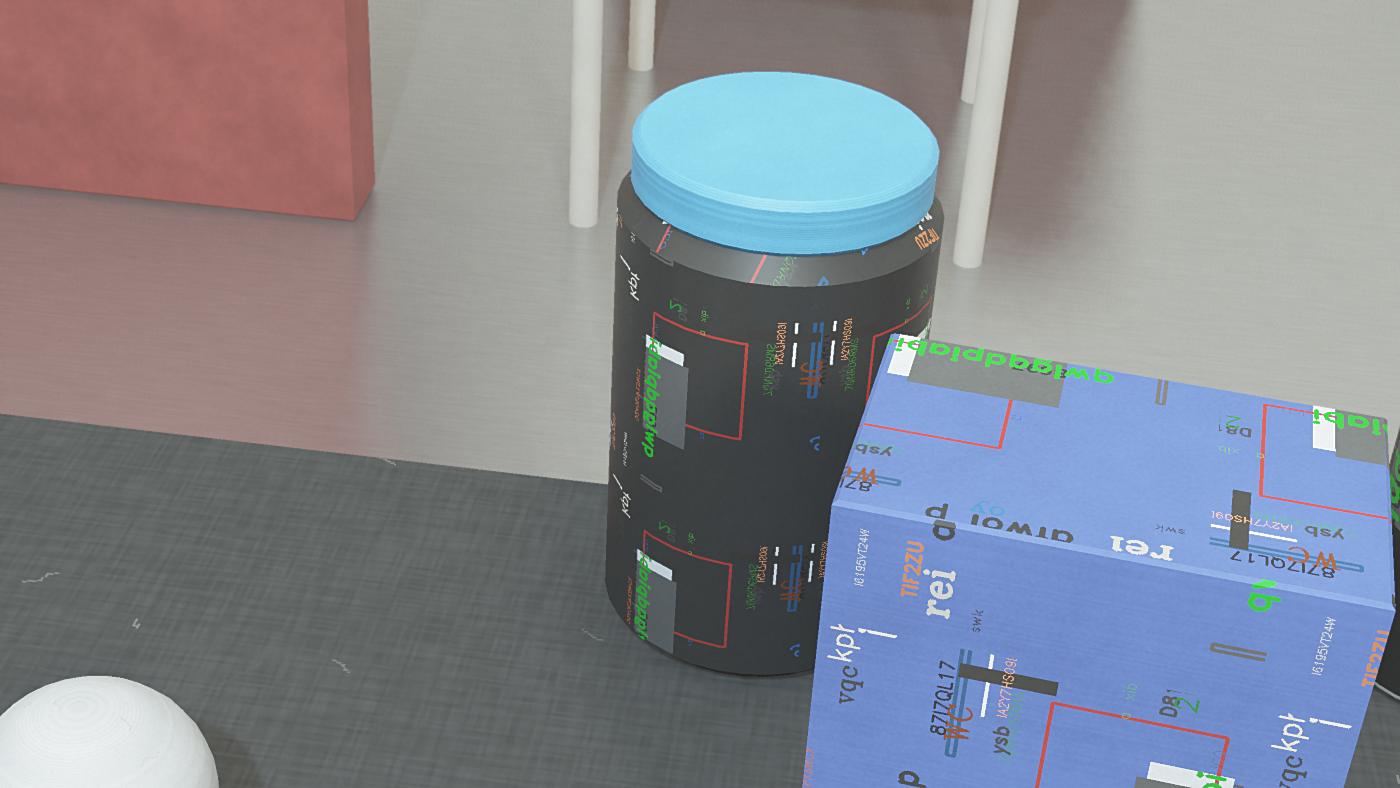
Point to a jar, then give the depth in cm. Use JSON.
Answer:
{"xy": [754, 349], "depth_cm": 50.5}

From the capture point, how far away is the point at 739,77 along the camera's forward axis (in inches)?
21.44

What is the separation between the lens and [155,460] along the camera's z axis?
0.64 meters

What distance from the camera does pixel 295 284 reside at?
193.9 centimetres

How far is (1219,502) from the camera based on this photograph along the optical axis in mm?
361

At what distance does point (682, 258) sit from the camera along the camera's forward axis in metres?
0.50

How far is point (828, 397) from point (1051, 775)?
6.22 inches

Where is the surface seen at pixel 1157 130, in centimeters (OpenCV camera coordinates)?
(50.6, -29.1, 231.2)

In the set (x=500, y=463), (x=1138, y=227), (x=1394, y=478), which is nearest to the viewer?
(x=1394, y=478)

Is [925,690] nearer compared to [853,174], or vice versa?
[925,690]

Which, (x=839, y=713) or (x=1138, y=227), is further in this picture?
(x=1138, y=227)

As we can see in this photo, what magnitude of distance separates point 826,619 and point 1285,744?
81mm

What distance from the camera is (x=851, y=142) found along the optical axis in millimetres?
516

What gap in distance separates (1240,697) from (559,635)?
0.26 meters

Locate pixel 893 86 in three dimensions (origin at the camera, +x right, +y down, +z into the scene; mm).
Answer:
(220, -349, 2375)

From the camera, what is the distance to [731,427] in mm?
518

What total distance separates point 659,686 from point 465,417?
4.008 feet

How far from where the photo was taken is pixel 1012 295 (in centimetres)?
198.9
